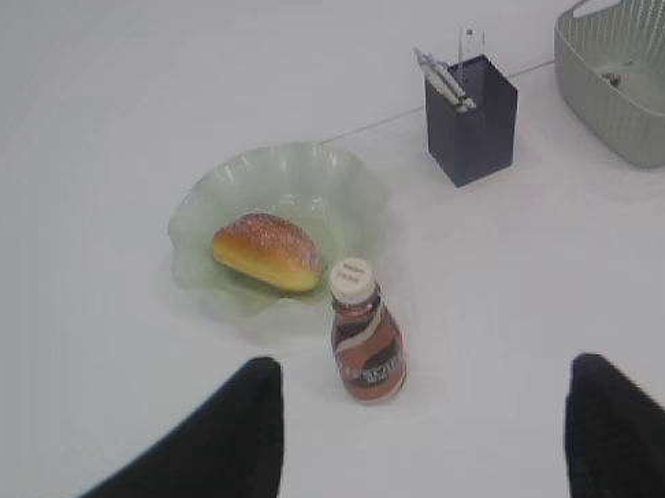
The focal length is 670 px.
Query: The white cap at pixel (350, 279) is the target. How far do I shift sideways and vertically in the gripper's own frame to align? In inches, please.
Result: Move 1.8in to the left and 5.2in down.
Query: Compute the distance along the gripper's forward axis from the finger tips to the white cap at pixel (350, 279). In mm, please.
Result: 327mm along the approach axis.
